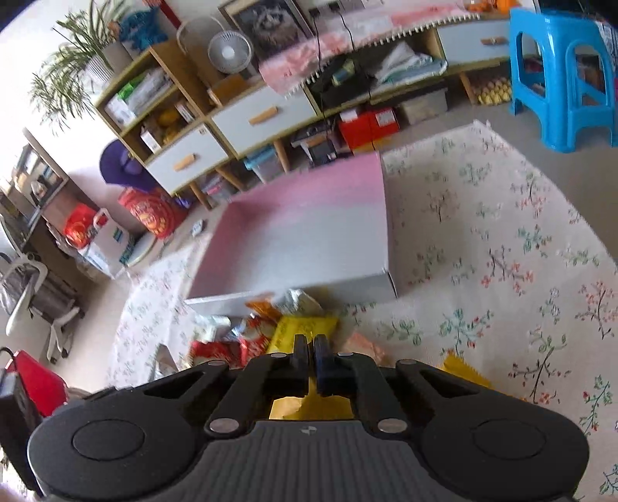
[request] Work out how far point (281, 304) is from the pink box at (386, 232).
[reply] Around 12.0 centimetres
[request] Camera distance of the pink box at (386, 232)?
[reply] Around 25.8 centimetres
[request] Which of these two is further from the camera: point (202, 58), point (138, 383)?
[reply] Point (202, 58)
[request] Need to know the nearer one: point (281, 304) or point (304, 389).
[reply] Point (304, 389)
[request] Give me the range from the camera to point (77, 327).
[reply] Around 156.8 centimetres
